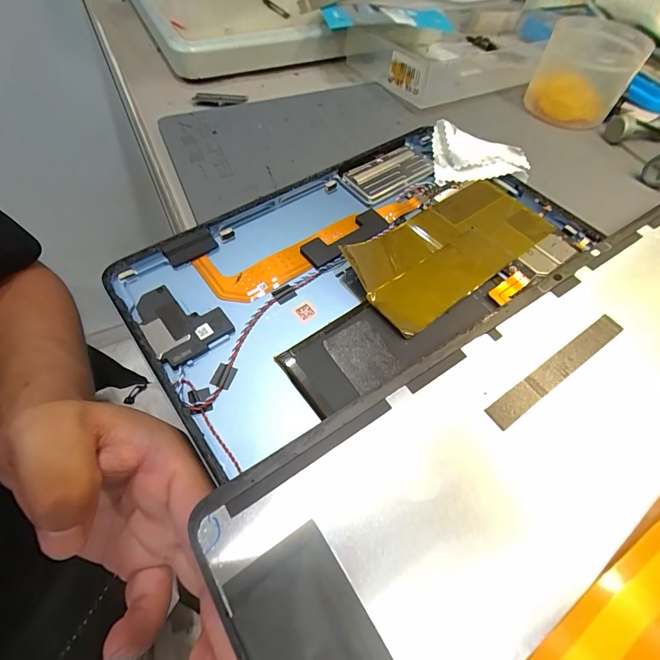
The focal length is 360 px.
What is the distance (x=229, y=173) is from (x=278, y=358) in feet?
0.444

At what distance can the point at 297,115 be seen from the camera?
258 mm

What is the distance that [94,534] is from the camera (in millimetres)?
157

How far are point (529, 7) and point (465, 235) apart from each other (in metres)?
0.363

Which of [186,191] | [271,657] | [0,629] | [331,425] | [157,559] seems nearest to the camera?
[271,657]

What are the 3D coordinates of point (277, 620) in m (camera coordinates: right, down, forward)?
(-0.014, 0.080, 0.098)

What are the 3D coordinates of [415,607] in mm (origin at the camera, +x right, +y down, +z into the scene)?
(24, 79, 101)

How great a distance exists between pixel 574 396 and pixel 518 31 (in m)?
0.422

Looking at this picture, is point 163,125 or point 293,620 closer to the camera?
point 293,620

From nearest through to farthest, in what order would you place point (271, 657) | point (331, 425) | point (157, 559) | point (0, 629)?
1. point (271, 657)
2. point (331, 425)
3. point (157, 559)
4. point (0, 629)

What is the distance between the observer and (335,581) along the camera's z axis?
10.2 centimetres

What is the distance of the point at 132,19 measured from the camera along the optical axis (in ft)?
1.182

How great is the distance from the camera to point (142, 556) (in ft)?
0.500

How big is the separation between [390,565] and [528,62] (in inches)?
15.88

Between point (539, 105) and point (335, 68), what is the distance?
17.5cm

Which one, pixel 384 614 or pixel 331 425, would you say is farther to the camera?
pixel 331 425

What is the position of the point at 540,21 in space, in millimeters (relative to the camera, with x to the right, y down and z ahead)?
(220, -322, 374)

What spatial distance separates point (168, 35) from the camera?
27.9cm

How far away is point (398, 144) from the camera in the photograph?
9.14 inches

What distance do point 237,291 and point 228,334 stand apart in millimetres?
24

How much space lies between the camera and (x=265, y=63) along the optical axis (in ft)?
0.951

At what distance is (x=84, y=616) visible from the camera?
266mm

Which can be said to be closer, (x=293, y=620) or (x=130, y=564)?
(x=293, y=620)
